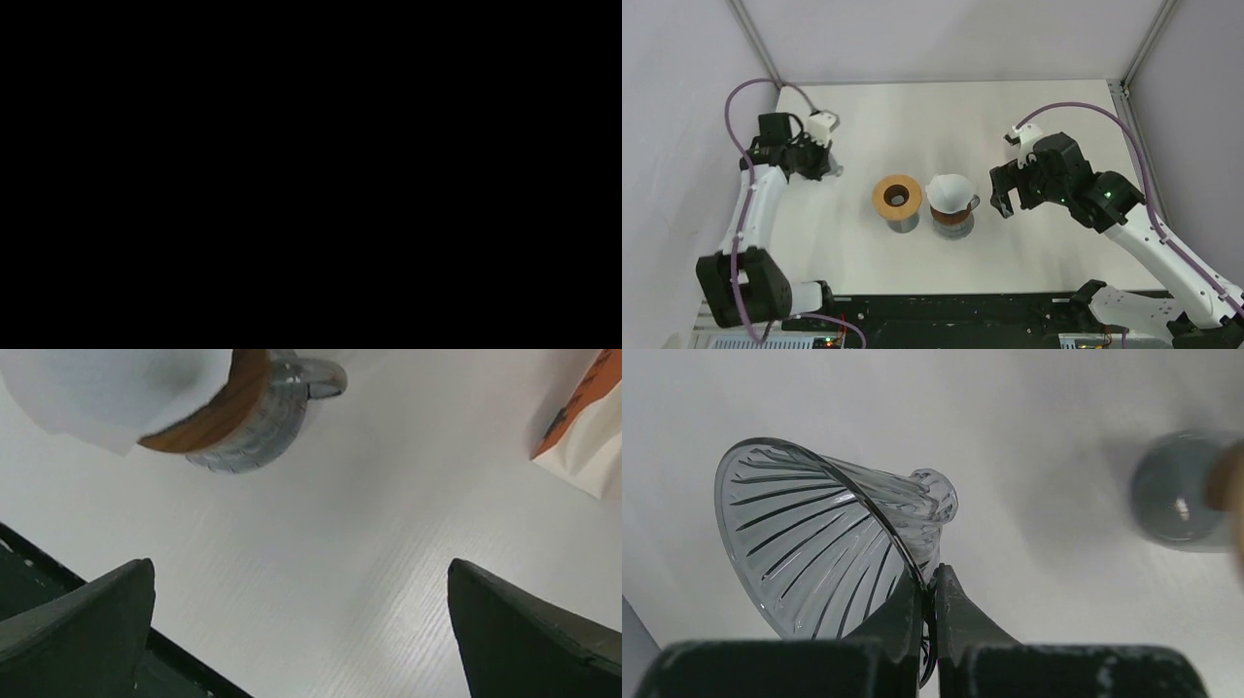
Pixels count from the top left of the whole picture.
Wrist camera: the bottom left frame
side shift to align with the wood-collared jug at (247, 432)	left by 1.2 in
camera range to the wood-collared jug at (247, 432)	11.6 in
